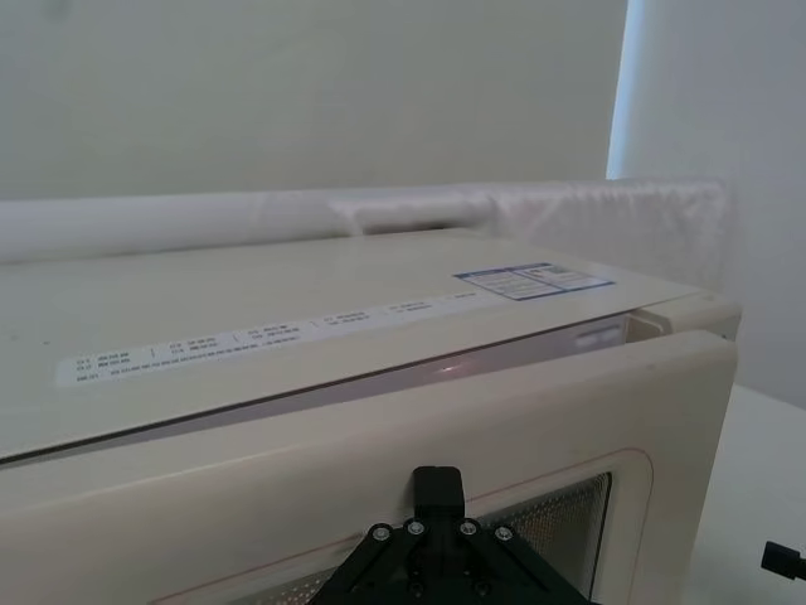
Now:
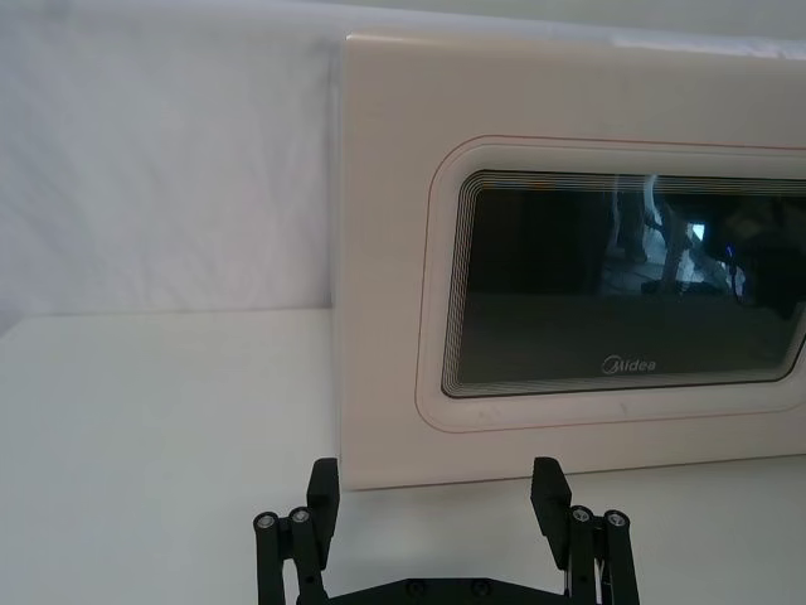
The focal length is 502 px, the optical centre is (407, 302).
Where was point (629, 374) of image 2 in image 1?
out of view
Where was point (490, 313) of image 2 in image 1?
out of view
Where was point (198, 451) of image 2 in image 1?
out of view
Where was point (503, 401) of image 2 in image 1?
out of view
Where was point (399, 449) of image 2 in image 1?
out of view
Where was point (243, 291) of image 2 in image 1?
out of view
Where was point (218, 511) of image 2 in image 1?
out of view
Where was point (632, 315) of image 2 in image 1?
out of view
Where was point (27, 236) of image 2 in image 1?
out of view
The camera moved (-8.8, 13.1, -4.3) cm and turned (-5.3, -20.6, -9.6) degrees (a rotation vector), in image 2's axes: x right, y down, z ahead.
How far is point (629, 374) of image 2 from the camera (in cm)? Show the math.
In image 1: out of view, so can't triangulate
Estimated depth ≈ 29.8 cm
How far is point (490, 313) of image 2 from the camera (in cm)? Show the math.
In image 1: out of view, so can't triangulate
Estimated depth ≈ 26.2 cm
